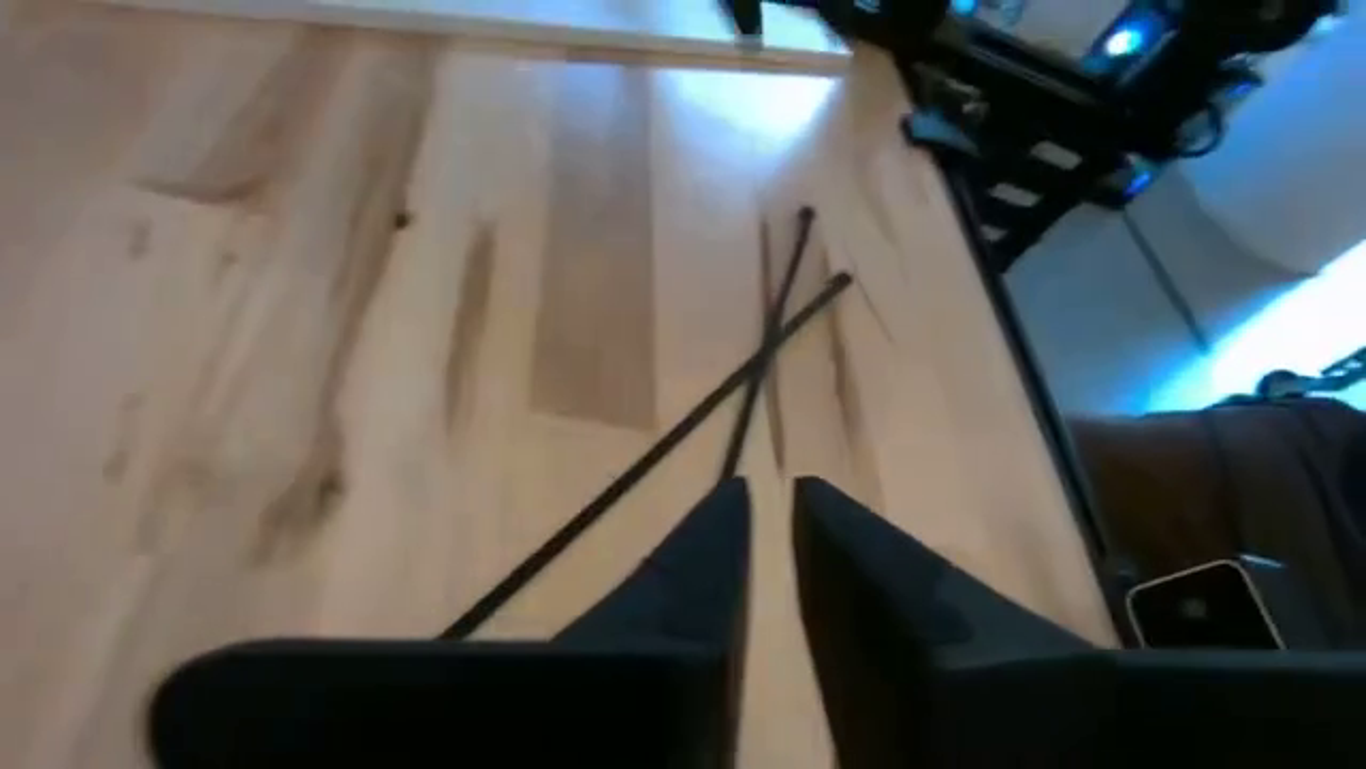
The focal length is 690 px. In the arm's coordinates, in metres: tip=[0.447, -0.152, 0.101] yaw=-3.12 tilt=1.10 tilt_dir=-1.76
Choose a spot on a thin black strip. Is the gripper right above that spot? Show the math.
Thin black strip: pixel (485, 607)
Going straight down, the gripper lands at: (584, 698)
Error right in the picture ≈ -0.030 m
Error up in the picture ≈ 0.020 m
Picture right, in the arm's axes = (cos(yaw), sin(yaw)) = (cos(-3.12), sin(-3.12)) = (-1.000, -0.022)
Picture up, in the arm's axes = (-sin(yaw), cos(yaw)) = (0.022, -1.000)
Move = error right × picture right + error up × picture up = -0.030 × (-1.000, -0.022) + 0.020 × (0.022, -1.000) = (0.030, -0.019) m
New position = tip + move = (0.447, -0.152) + (0.030, -0.019) = (0.477, -0.171) m
Length of the move = √(0.030² + (-0.019)²) = 0.036 m
Lined up (within 0.02 m)? 0.036 ≥ 0.02, so no
